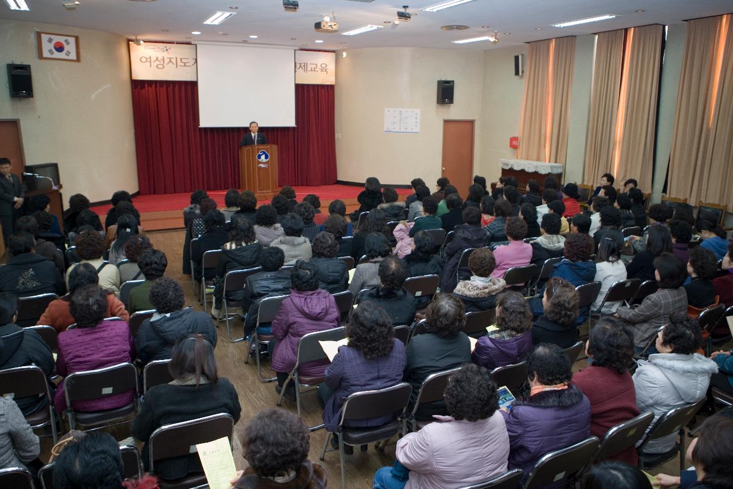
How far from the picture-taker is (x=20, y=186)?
8102mm

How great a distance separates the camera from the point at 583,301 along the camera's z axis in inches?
189

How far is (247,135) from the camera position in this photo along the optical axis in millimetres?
11562

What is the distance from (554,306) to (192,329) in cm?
234

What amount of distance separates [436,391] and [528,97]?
10.7 m

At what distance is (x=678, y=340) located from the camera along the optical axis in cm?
305

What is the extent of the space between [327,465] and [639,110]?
9.26 metres

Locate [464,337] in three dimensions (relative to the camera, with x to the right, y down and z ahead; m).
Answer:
(0.60, 0.57, 3.38)

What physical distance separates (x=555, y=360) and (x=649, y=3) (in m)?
7.10

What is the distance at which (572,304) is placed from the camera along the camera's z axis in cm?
357

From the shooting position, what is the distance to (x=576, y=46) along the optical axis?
11.3 metres

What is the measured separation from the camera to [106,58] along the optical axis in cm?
1083

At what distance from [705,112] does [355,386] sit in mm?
8702

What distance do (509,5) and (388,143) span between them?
5985mm

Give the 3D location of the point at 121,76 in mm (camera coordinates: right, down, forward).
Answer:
(-5086, -3478, 11453)

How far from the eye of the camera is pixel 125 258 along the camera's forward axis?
17.7 feet

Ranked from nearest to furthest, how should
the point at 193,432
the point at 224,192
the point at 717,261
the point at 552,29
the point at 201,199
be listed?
the point at 193,432 → the point at 717,261 → the point at 201,199 → the point at 552,29 → the point at 224,192

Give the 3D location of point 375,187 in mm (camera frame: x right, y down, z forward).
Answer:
(144, -866, 8445)

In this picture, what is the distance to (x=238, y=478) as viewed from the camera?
79.7 inches

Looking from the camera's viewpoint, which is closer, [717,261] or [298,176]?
[717,261]

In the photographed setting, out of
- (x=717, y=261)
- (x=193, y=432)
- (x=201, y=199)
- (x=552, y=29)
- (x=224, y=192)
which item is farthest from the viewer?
(x=224, y=192)

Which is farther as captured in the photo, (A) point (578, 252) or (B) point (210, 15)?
(B) point (210, 15)

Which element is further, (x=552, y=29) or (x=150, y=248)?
(x=552, y=29)
